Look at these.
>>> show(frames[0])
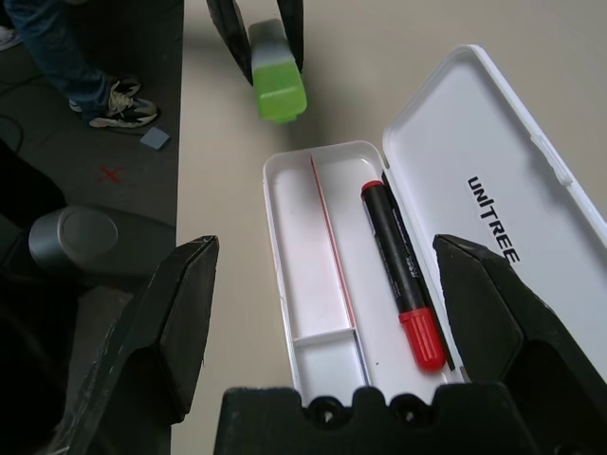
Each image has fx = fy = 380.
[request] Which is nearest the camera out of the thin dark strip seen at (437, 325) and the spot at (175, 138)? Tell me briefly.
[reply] The thin dark strip seen at (437, 325) sits closer.
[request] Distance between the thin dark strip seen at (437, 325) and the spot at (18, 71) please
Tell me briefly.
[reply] It comes to 1.887 m.
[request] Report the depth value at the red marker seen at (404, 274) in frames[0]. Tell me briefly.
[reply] 0.216 m from the camera.
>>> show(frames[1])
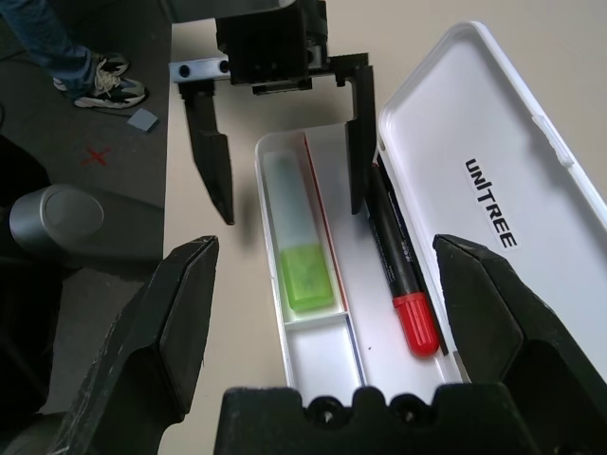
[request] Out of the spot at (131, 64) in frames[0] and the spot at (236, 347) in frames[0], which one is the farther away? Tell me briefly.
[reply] The spot at (131, 64) in frames[0] is further away.
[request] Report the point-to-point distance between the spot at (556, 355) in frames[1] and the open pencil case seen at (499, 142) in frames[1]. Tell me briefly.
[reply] It comes to 0.139 m.
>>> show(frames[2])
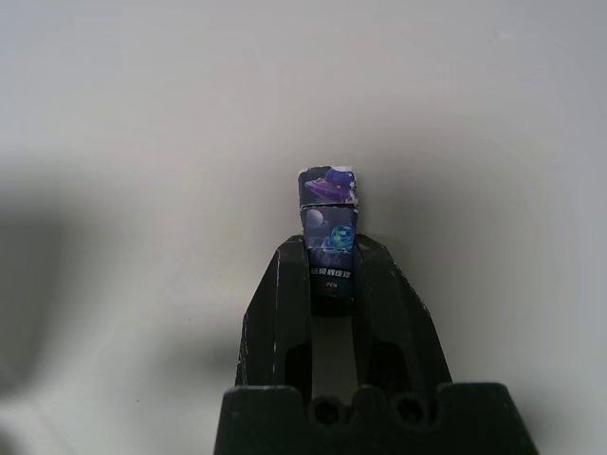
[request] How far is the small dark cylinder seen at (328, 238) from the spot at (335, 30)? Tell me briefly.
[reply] Roughly 0.085 m.
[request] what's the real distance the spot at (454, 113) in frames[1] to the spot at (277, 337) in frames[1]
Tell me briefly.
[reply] roughly 0.162 m
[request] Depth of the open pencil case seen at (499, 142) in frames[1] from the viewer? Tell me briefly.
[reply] About 0.182 m.
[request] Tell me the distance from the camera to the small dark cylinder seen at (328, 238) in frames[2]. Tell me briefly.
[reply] Close to 0.109 m.
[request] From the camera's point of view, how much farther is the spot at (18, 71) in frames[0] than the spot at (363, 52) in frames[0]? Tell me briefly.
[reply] Something like 1.152 m.
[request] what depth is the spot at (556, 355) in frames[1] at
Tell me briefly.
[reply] 0.071 m from the camera.
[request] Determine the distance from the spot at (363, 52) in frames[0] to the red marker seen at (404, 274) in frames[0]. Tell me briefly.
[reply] Approximately 0.224 m.
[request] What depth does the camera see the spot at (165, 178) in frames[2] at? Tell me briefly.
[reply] 0.128 m, roughly.
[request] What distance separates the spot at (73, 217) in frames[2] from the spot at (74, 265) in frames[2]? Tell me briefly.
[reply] ~0.016 m
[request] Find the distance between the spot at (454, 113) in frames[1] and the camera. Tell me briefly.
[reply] It's roughly 0.209 m from the lens.
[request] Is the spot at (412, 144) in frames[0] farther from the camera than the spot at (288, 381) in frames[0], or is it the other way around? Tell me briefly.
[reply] That would be the spot at (412, 144) in frames[0].
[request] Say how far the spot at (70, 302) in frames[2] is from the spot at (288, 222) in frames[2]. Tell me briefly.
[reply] Just about 0.074 m.
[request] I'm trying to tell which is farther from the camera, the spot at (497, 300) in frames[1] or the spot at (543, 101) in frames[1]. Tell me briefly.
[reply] I'd go with the spot at (543, 101) in frames[1].
